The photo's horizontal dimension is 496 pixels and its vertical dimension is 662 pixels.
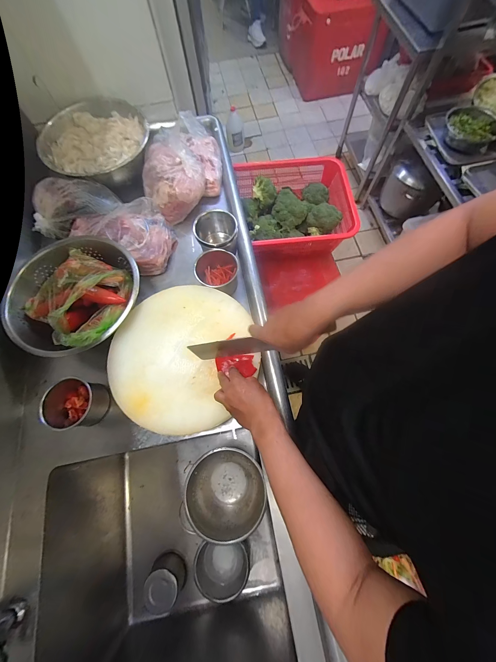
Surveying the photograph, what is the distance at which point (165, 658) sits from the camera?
1.890ft

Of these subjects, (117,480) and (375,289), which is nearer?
(375,289)

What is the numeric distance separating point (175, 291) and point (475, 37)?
1.658 metres

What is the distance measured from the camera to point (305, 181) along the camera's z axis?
1.002 metres

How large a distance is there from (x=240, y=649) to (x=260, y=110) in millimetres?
3050

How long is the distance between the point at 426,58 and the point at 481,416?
1515 mm

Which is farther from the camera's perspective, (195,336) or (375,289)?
(195,336)

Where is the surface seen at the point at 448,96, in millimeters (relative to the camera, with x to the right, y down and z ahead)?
(1063, -1244, 1265)

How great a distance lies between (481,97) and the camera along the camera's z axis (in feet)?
3.504

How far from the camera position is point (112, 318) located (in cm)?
56.3

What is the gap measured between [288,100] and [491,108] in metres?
1.521

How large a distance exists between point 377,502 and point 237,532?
52.4 centimetres

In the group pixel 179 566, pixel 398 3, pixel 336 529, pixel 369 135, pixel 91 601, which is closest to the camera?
pixel 336 529

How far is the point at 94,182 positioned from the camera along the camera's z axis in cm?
75.0

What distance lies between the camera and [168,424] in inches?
20.12

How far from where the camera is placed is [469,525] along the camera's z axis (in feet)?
1.306

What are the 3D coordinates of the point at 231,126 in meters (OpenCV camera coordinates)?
(-0.124, -1.543, 1.804)

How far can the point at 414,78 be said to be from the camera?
44.48 inches

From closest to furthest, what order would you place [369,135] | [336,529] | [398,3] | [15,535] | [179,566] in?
[336,529], [15,535], [179,566], [398,3], [369,135]

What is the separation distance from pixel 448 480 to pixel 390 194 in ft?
4.712

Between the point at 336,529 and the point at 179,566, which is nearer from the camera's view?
the point at 336,529

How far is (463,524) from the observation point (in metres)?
0.401

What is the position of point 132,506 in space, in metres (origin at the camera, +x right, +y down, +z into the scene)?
(-0.400, 0.605, 0.822)
